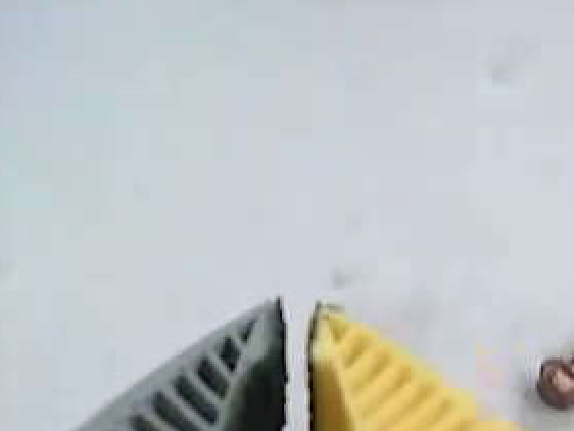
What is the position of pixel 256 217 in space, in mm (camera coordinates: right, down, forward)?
(-13, 1, 392)

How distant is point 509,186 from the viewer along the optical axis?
15.45 inches

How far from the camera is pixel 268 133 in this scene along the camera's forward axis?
0.423m

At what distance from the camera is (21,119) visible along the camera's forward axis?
441 mm

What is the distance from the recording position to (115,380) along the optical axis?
1.138ft

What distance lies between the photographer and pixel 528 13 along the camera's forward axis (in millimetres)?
468

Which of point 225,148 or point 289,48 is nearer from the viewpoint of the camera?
point 225,148

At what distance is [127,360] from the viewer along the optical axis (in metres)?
0.352

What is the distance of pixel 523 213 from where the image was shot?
38.3cm

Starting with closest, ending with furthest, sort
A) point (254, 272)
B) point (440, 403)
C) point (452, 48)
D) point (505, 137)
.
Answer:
point (440, 403), point (254, 272), point (505, 137), point (452, 48)

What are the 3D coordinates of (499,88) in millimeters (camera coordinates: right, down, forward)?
(101, -60, 432)

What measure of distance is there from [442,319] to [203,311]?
0.092 m

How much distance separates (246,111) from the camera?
1.421ft

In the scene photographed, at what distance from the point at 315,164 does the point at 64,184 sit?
0.362 feet

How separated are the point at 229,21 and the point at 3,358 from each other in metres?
0.210

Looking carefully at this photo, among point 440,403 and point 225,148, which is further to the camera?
point 225,148

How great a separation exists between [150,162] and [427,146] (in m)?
0.125

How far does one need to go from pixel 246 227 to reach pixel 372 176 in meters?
0.060

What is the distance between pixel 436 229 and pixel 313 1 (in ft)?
0.547

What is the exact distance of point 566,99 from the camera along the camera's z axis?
1.394 feet

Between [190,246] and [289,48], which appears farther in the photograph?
[289,48]

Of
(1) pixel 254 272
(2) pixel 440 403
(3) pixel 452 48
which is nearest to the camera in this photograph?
(2) pixel 440 403

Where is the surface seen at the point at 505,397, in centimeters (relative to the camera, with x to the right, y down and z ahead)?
(7.8, 6.5, 33.0)
